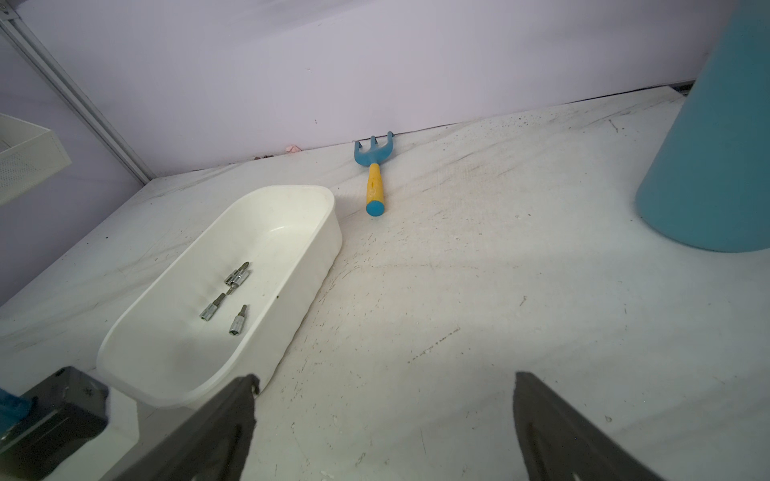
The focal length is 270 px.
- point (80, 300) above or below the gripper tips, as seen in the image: above
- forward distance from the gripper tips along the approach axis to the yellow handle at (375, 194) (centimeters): 29
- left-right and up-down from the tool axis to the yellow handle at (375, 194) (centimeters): left: 1, down: 3
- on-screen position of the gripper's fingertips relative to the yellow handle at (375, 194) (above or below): below
